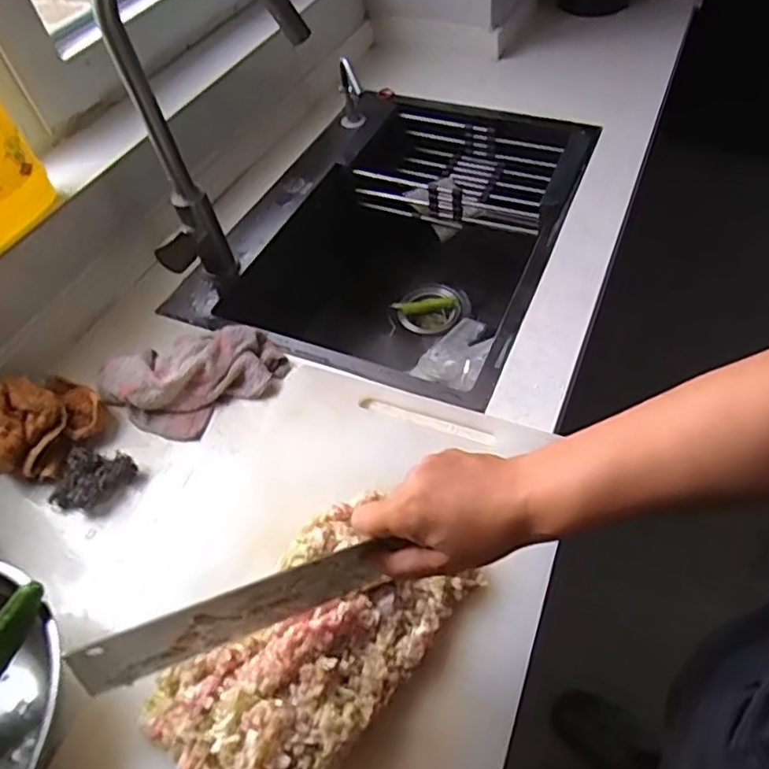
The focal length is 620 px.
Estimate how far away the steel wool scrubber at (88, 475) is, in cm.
63.0
